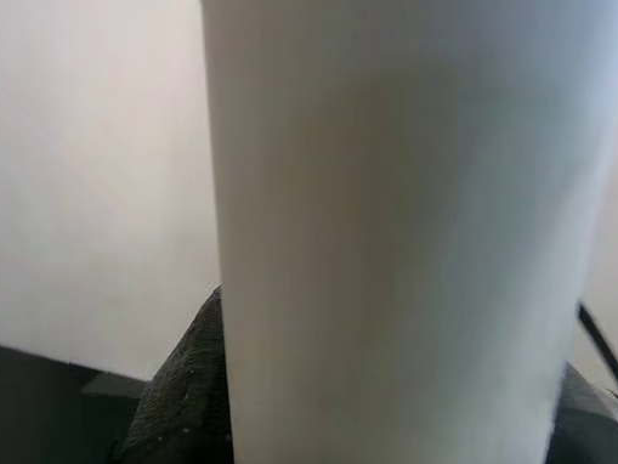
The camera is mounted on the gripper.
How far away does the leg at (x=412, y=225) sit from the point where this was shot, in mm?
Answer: 62 millimeters
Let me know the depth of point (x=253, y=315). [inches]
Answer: 2.7 inches
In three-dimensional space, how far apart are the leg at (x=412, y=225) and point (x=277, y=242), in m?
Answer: 0.018 meters
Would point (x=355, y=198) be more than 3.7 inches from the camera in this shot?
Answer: No
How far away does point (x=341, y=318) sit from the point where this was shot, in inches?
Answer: 2.5 inches
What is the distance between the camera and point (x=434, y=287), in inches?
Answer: 2.5 inches
